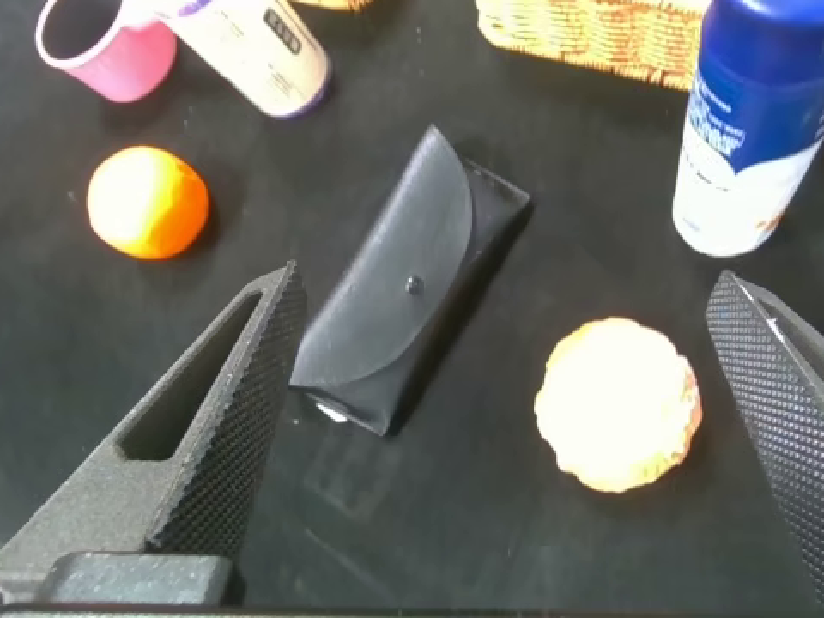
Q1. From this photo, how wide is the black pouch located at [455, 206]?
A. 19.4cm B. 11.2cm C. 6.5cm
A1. C

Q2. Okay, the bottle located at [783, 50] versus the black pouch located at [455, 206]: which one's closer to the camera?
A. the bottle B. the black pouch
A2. A

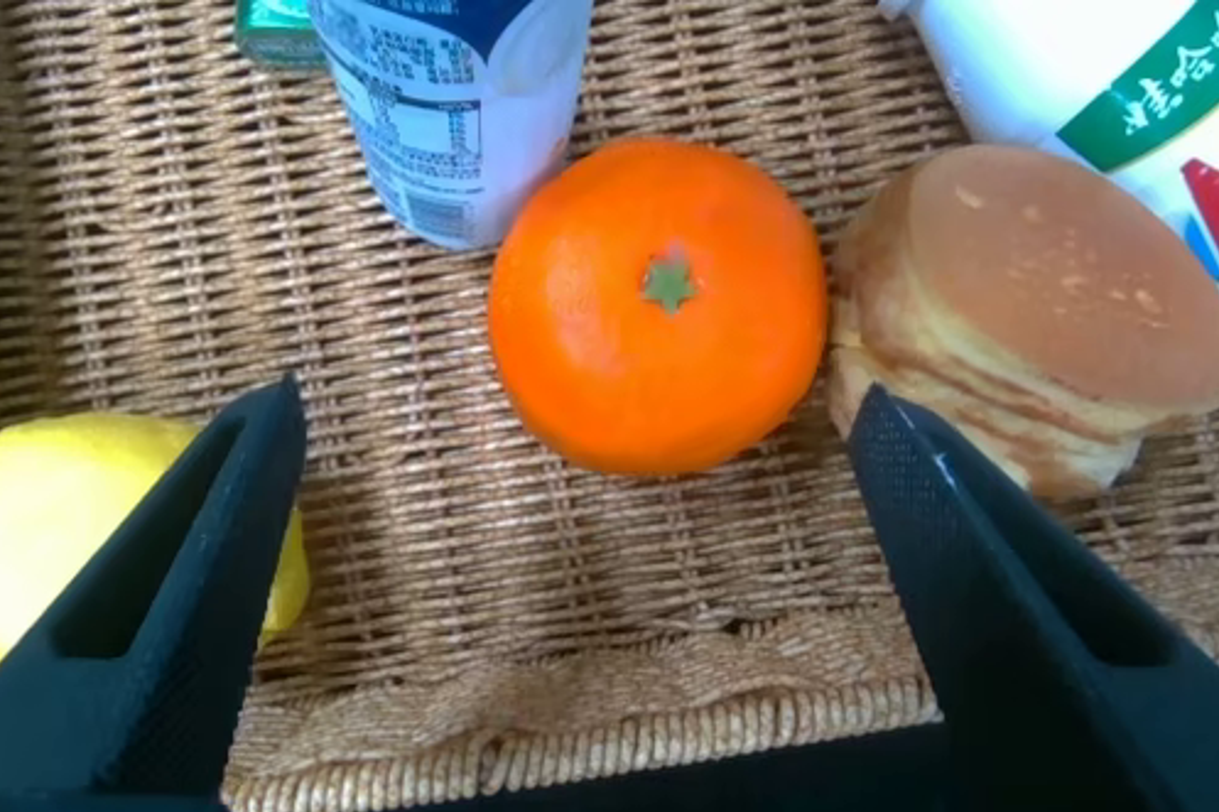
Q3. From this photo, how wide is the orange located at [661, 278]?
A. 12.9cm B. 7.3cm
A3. B

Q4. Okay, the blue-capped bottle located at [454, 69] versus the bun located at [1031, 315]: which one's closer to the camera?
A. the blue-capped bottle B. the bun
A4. A

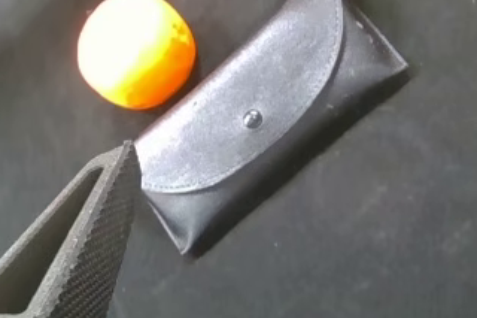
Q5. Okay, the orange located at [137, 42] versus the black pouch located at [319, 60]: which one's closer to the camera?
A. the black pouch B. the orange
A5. A

